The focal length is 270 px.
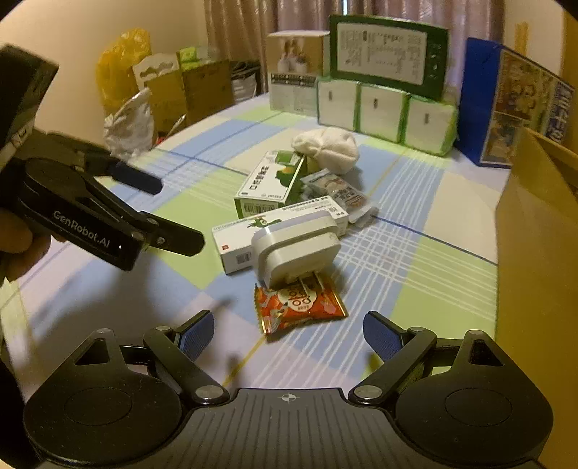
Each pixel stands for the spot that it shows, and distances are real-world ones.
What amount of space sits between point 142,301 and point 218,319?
76mm

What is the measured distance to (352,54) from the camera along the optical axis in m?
0.36

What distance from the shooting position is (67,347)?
176 millimetres

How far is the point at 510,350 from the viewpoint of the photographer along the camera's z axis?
0.13 metres

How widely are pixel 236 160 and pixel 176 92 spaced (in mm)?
904

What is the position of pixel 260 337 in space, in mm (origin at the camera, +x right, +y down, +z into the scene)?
(-20, 65, 191)

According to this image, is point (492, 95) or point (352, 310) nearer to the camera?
point (352, 310)

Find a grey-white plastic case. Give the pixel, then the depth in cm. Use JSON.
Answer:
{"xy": [299, 245], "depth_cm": 18.2}

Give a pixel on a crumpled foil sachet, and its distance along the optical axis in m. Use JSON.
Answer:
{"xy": [339, 191], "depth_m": 0.283}

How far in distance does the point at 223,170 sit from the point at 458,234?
319mm

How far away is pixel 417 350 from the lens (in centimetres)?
7.6

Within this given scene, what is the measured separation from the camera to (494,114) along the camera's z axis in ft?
0.98

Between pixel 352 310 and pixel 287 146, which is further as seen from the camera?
pixel 287 146

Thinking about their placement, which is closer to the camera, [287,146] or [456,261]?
[456,261]

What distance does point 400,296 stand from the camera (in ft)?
0.69

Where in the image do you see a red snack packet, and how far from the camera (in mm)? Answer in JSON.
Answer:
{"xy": [299, 307], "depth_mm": 191}

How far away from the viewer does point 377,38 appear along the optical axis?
1.030 feet

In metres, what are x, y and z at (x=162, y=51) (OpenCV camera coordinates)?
(-0.837, -1.316, 1.294)

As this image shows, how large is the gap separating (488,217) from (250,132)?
1.374 ft

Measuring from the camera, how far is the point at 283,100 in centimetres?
52.1
